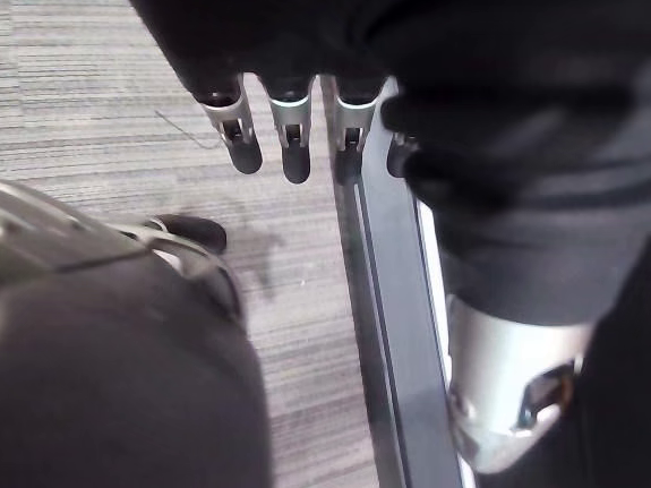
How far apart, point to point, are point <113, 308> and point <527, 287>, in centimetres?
12.5 centimetres.
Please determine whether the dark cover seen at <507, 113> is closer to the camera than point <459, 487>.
Yes.
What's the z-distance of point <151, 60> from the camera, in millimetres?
573 millimetres.
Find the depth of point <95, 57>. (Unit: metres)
0.555 metres.
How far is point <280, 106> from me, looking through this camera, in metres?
0.134 metres.
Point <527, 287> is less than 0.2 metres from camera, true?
Yes.
